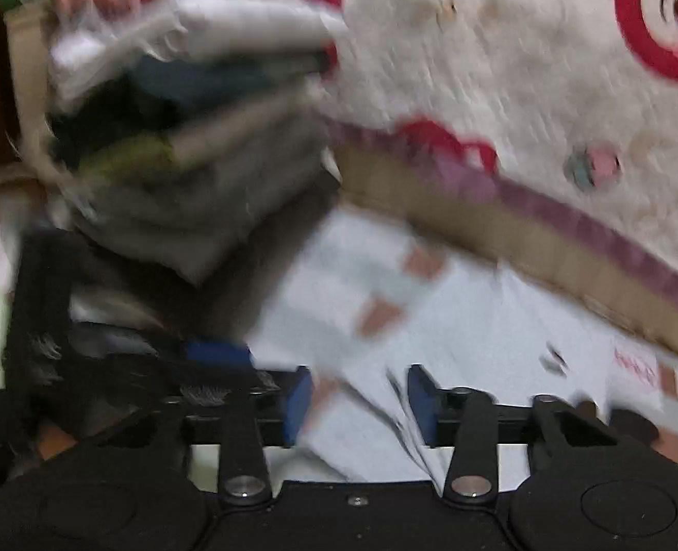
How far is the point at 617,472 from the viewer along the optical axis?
0.049 meters

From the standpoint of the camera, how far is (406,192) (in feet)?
1.999

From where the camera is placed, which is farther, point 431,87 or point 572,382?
point 431,87

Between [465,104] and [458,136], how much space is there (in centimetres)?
4.7

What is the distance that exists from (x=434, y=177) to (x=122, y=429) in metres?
0.563

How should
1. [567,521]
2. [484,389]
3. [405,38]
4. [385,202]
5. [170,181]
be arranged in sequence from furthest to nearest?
[385,202] → [405,38] → [484,389] → [170,181] → [567,521]

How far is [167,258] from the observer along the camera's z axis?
32.7 centimetres

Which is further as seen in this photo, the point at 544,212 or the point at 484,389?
the point at 544,212

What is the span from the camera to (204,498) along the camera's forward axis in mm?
51

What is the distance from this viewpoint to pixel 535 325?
1.462 ft

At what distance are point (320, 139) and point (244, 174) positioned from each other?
148 millimetres

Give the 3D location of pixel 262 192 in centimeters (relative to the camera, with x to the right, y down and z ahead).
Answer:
(-7.3, -7.8, 35.5)

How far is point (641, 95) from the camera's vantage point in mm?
327

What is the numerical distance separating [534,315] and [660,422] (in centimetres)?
24.0

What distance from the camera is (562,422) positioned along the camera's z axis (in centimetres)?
7.7

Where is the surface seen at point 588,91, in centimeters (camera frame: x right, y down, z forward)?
(30.8, -23.6, 37.0)

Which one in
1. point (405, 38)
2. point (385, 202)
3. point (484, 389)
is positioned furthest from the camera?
point (385, 202)

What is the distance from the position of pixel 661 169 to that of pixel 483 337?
0.331 m

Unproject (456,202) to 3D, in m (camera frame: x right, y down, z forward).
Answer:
(0.178, -0.113, 0.568)

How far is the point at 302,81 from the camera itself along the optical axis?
0.354m

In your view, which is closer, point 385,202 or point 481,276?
point 481,276

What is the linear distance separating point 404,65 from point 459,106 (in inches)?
4.15

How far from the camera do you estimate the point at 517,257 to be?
54.5 cm
